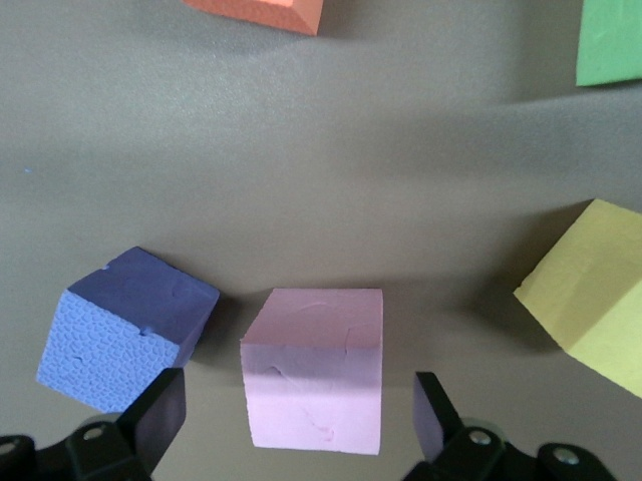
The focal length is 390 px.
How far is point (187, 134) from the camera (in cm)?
20.4
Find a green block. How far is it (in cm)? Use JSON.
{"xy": [609, 54], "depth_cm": 15.7}
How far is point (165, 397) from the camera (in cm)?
13.2
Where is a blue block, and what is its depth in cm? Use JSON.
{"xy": [130, 321], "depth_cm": 17.7}
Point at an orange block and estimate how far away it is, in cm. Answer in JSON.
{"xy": [297, 15], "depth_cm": 14.6}
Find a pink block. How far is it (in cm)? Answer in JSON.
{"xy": [313, 345], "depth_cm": 17.0}
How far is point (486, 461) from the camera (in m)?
0.096
